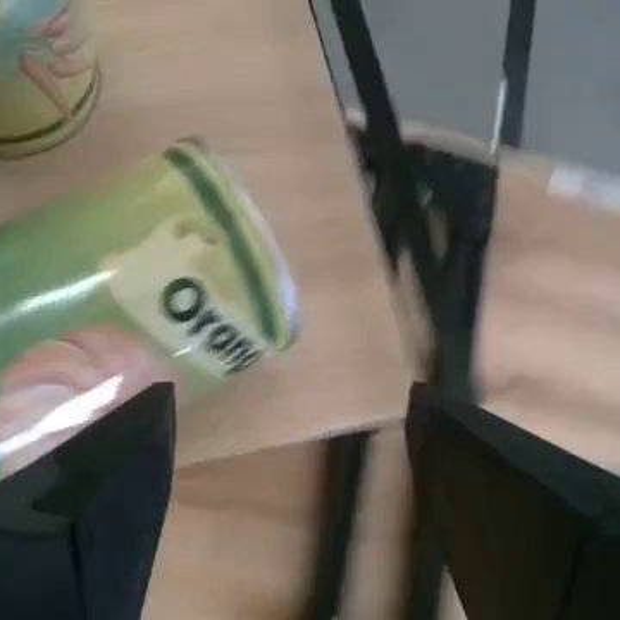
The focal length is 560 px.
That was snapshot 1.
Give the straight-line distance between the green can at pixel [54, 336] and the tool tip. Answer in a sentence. The Euclidean distance from the gripper fingertips to the green can at pixel [54, 336] is 0.069 metres.
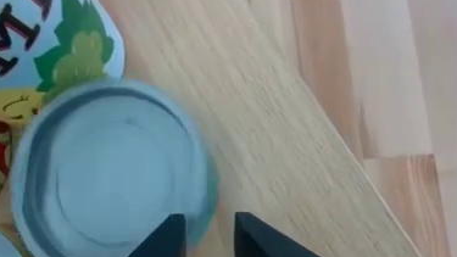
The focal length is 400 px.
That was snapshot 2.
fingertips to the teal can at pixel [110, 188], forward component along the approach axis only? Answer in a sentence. Ignoring sideways offset, the teal can at pixel [110, 188] is ahead of the fingertips along the gripper's pointing direction by 0.018 metres.
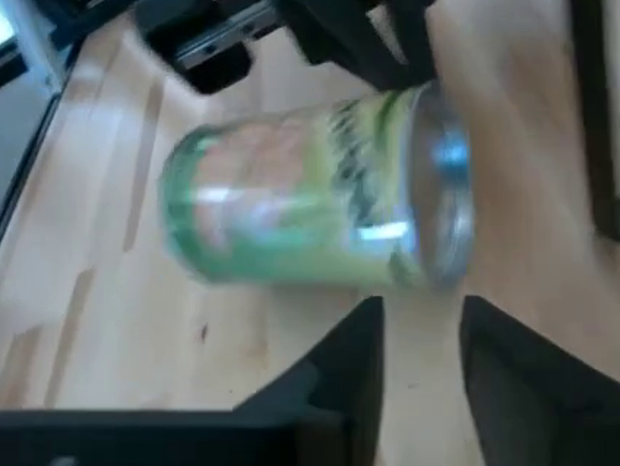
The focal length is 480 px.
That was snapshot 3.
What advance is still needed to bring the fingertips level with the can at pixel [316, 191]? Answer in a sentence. The approach-axis offset between the TCP and the can at pixel [316, 191] is 0.038 metres.
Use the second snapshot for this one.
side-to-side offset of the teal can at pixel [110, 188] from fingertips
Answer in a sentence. The arm's lateral step to align the jaws with the teal can at pixel [110, 188] is 0.030 metres to the left.
